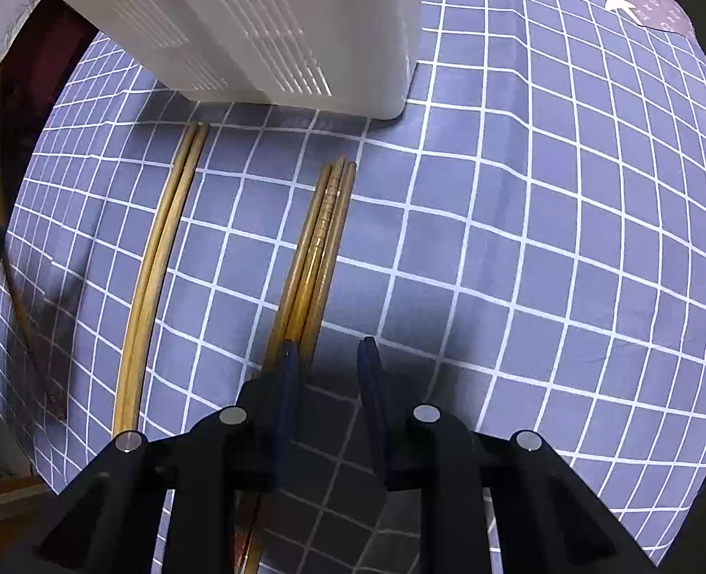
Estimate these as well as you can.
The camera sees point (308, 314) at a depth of 14 cm.
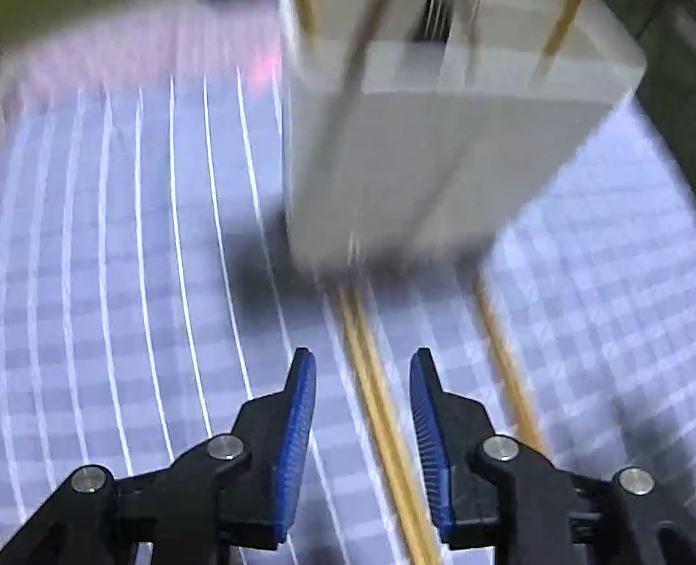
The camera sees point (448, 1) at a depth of 16 cm.
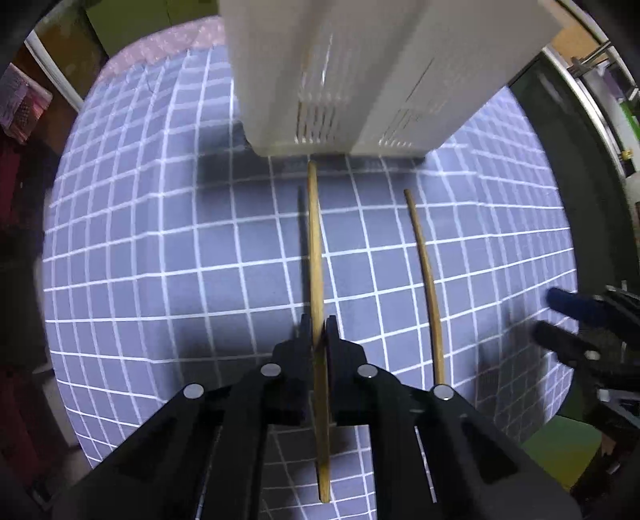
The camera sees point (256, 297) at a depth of 14 cm.
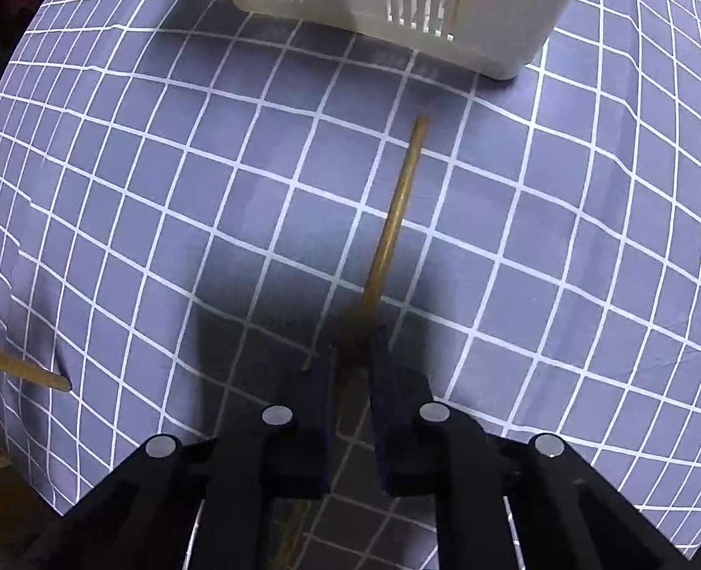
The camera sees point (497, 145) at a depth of 12 cm.
